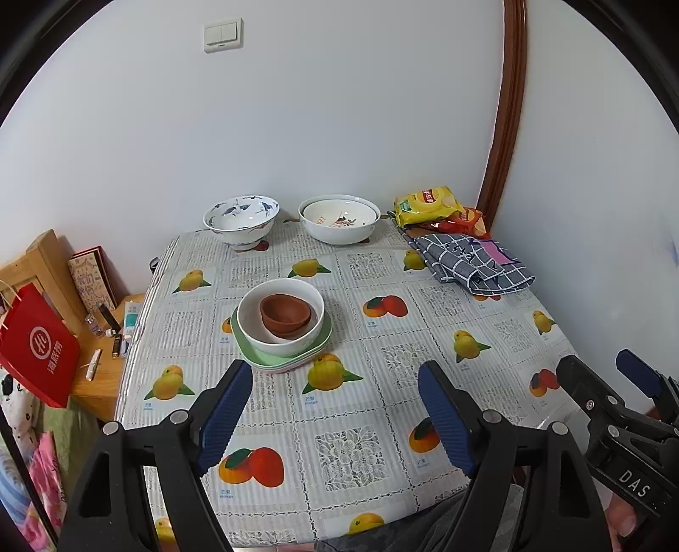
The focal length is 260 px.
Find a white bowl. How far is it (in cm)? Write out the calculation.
Location: (251, 325)
Edge pixels: (238, 308), (321, 323)
Apparent size = √((321 - 238)² + (323 - 308)²) = 84 px
Real size ≈ 12.1 cm
Distance from the camera = focal length × real size / apparent size = 260 × 12.1 / 84 = 37.5 cm
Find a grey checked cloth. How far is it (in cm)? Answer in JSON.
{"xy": [463, 261], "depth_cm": 47.5}
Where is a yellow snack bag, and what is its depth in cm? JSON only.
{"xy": [435, 204], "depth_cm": 61.5}
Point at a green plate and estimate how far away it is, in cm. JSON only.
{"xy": [260, 359], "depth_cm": 33.3}
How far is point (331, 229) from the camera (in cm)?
52.4
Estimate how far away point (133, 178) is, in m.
0.480
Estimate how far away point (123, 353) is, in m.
0.519
